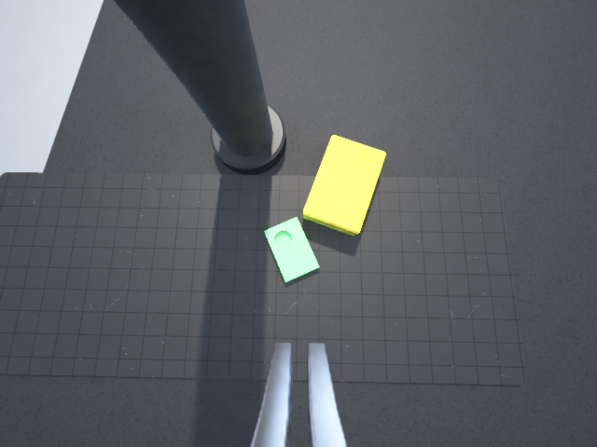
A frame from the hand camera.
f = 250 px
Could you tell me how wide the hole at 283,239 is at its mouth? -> 2.1 centimeters
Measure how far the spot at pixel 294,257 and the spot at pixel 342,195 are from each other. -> 8.8 centimeters
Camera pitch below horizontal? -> 80°
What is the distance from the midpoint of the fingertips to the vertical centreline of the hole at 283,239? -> 7.6 centimeters
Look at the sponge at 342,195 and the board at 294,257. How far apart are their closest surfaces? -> 0.6 centimeters
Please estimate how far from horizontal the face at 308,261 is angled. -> 0°
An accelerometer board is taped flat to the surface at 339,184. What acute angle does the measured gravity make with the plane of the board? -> 90°
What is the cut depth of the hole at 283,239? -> 0.5 centimeters
